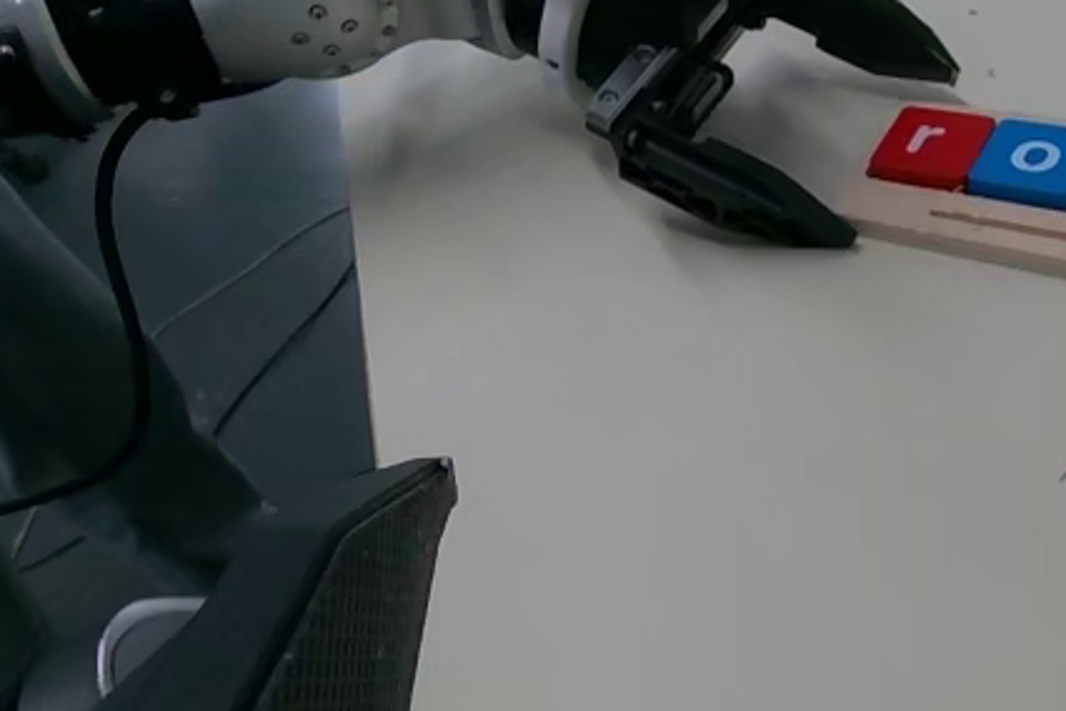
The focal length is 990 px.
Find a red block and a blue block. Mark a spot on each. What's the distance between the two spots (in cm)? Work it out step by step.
Red block: pixel (929, 148), depth: about 30.6 cm
Blue block: pixel (1034, 161), depth: about 28.9 cm
Difference across the image: about 2.8 cm
Depth difference = 30.6 - 28.9 = 1.7 cm
Distance = sqrt(difference across the image^2 + depth difference^2) = sqrt(2.8^2 + 1.7^2) = 3.3 cm
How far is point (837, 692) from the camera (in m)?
0.214
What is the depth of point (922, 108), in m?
0.320
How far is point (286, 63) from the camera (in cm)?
35.2
